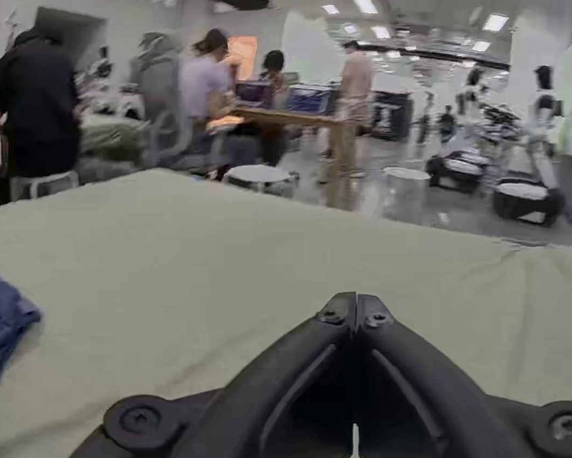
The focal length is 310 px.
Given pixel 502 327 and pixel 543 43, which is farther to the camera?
pixel 543 43

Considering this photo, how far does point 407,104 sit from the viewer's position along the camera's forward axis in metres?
6.534

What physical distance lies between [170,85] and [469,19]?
7593 mm

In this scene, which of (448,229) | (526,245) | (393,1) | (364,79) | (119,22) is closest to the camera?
(526,245)

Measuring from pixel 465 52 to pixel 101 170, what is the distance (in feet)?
24.922

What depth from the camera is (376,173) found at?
3.893 metres

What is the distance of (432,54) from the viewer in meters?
5.894

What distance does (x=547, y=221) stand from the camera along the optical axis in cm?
212.3

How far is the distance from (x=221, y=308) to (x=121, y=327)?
179 millimetres

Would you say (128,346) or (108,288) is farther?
(108,288)

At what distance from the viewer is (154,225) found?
82.9cm

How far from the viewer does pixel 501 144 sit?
295.9 centimetres

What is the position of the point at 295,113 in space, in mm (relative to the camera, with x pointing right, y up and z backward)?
(48, 788, -2029)

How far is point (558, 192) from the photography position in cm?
204.4

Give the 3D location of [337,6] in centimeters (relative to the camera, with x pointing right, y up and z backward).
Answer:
(107.1, 561.5, -635.6)

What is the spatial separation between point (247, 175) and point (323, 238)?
80.4cm

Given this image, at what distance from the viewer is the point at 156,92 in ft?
5.004

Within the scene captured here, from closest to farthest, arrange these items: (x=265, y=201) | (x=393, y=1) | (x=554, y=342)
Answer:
(x=554, y=342) → (x=265, y=201) → (x=393, y=1)

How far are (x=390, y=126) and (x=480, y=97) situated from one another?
4.177m

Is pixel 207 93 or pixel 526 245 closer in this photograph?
pixel 526 245

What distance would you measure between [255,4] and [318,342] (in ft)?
25.484

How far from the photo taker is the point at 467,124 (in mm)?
2961

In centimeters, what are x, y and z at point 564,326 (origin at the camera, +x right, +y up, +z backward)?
(52.2, -23.6, -42.8)
